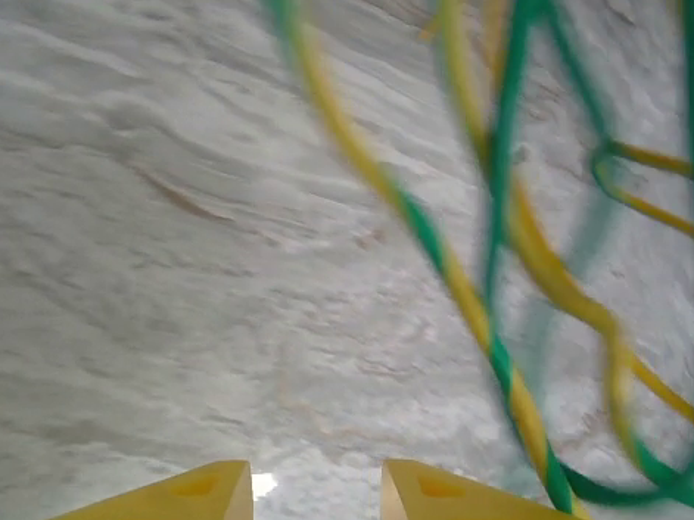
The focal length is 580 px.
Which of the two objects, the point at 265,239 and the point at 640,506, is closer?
the point at 265,239

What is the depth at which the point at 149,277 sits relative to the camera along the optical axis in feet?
0.42

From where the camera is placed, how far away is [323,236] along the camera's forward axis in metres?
0.16

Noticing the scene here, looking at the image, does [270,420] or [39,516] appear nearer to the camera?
[39,516]

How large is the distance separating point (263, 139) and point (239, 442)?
7.8 centimetres

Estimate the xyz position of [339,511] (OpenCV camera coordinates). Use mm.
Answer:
(-2, 71, 161)

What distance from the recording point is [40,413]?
0.11 m

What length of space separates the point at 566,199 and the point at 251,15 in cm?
15.6

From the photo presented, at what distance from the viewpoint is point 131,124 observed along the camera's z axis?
12.7cm

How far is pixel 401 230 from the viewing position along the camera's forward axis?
0.598 ft

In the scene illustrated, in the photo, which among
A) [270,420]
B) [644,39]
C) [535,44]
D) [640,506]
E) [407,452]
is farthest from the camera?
[644,39]

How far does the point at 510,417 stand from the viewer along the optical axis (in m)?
0.21

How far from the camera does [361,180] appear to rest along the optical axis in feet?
0.56

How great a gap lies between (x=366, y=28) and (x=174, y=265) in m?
0.10

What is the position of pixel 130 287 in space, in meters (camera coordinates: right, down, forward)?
(-0.048, 0.006, 0.126)

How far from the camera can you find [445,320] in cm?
19.4

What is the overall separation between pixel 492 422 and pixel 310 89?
0.13 m

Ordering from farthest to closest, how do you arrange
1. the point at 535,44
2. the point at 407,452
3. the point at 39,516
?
the point at 535,44 > the point at 407,452 > the point at 39,516

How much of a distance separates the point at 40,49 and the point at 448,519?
11.6 cm

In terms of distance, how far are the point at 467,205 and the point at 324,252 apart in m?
0.07

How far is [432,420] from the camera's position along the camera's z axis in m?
0.19

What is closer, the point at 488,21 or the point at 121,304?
the point at 121,304

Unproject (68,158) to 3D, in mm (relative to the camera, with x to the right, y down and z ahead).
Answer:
(-59, -21, 118)
